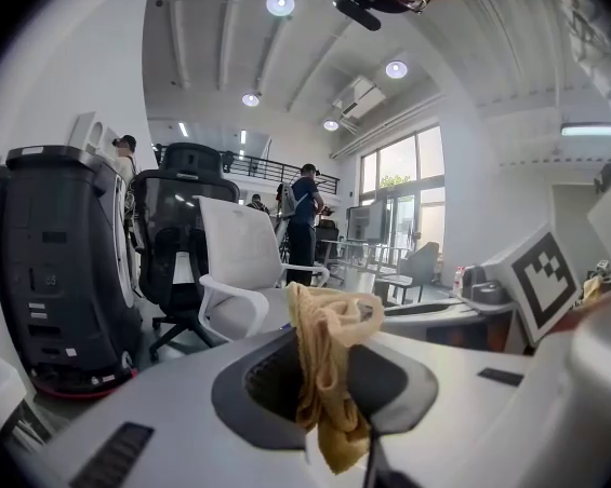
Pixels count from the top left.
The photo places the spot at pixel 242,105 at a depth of 4.624 metres.
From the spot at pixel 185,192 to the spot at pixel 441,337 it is 0.892 metres.
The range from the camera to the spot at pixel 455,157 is 2.588 metres.
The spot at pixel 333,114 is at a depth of 4.826 metres.
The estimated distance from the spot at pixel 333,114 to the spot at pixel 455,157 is 4.159 metres.
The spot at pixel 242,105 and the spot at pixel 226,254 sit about 6.633 metres from each other.
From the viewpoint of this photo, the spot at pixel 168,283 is 0.645 metres away.
